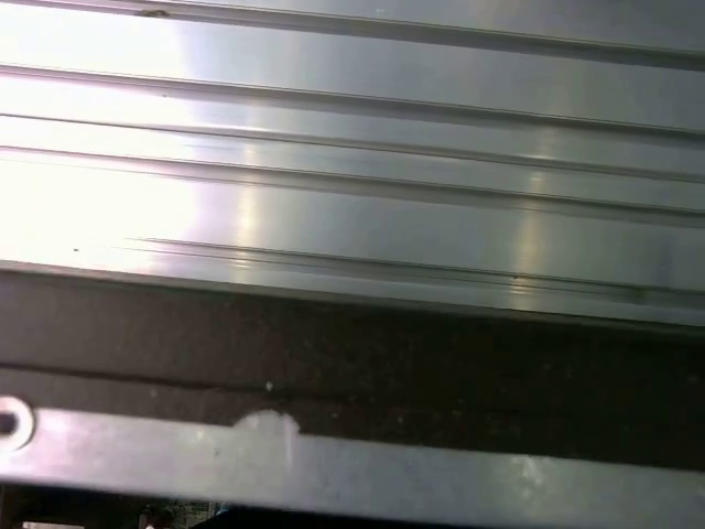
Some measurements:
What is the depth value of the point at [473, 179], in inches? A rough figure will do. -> about 8 inches
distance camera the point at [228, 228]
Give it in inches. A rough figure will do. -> about 9 inches
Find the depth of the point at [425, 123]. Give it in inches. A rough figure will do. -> about 8 inches
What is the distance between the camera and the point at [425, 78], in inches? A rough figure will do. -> about 8 inches
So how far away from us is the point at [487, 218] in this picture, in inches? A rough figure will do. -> about 8 inches
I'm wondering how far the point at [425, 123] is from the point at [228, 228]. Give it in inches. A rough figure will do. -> about 4 inches
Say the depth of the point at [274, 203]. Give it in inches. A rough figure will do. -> about 9 inches
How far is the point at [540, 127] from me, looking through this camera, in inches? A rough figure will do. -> about 8 inches
